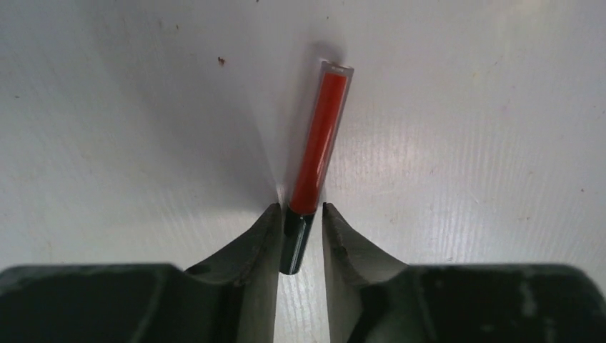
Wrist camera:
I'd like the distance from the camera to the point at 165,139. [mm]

The point at 165,139 sits about 124 millimeters away.

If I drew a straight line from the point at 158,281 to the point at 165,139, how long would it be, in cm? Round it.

~10 centimeters

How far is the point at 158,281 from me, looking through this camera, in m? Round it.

I'd say 0.03 meters.

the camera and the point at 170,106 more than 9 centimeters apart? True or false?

true

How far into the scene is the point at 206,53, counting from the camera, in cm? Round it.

Looks like 11 centimeters.

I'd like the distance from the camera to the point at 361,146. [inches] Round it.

The point at 361,146 sits about 6 inches away.

